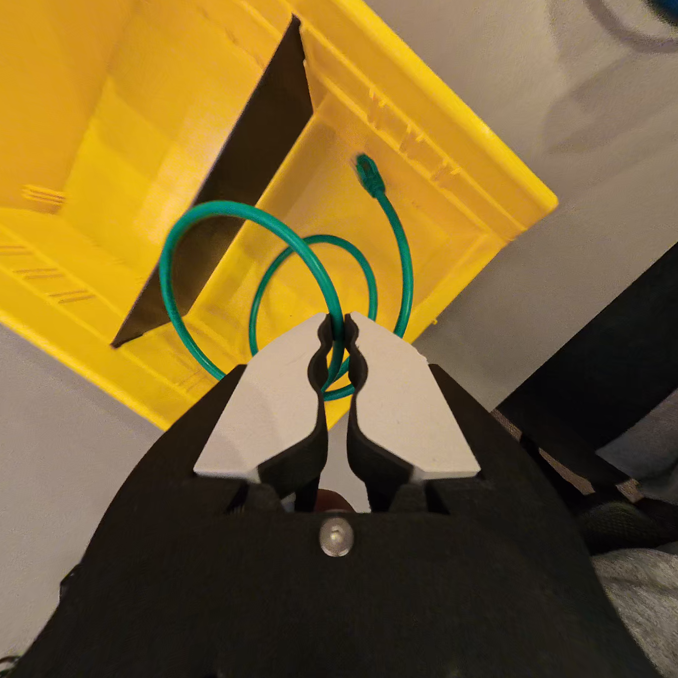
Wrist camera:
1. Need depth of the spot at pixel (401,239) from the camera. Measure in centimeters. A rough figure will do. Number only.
17
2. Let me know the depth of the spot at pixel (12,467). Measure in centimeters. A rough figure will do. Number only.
33
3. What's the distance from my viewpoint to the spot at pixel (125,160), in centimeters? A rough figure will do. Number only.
21
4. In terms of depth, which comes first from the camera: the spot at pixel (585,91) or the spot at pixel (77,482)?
spot at pixel (585,91)
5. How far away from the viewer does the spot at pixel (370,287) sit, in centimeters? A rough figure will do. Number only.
21
